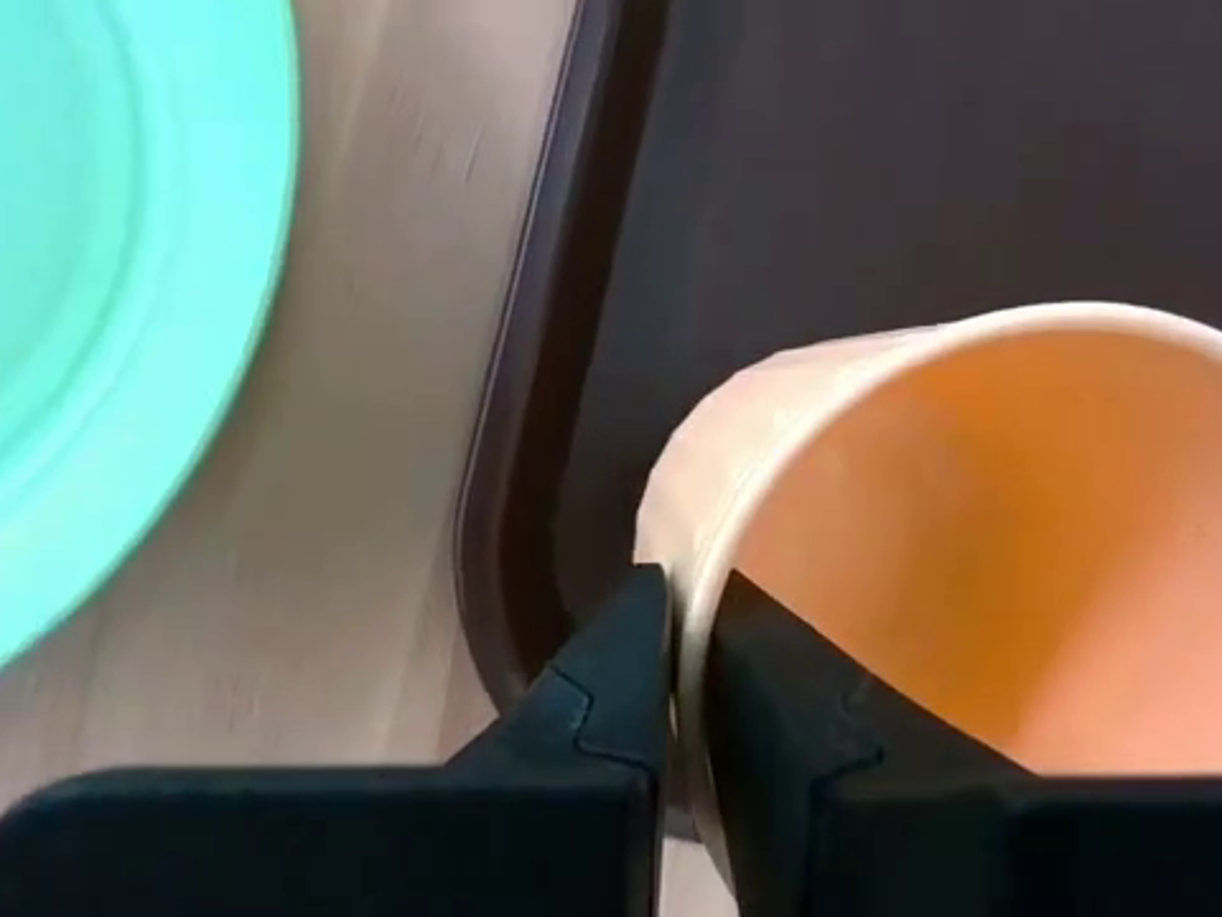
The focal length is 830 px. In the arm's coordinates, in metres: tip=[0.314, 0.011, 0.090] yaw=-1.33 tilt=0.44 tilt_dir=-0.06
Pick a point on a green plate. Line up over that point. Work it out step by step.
Green plate: pixel (47, 138)
Where the gripper would land: (610, 572)
Offset right in the picture ≈ -0.122 m
Offset up in the picture ≈ 0.093 m
Picture right, in the arm's axes = (cos(yaw), sin(yaw)) = (cos(-1.33), sin(-1.33)) = (0.238, -0.971)
Picture up, in the arm's axes = (-sin(yaw), cos(yaw)) = (0.971, 0.238)
Move = offset right × picture right + offset up × picture up = -0.122 × (0.238, -0.971) + 0.093 × (0.971, 0.238) = (0.061, 0.141) m
New position = tip + move = (0.314, 0.011) + (0.061, 0.141) = (0.375, 0.152) m
Distance to move = √(0.061² + 0.141²) = 0.154 m
Already lined up (within 0.02 m)? 0.154 ≥ 0.02, so no
